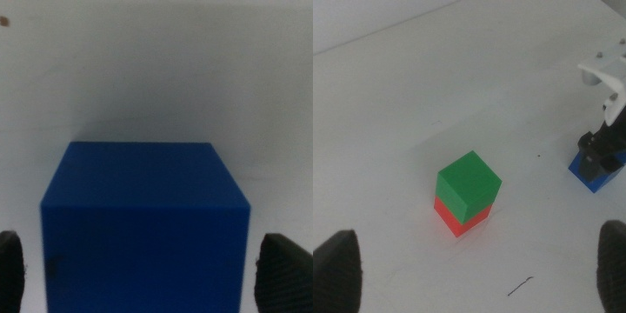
### How distant is the blue cube at column 145, row 228 from the gripper fingertips? In cm, please. Roughly is fine.
About 2cm.

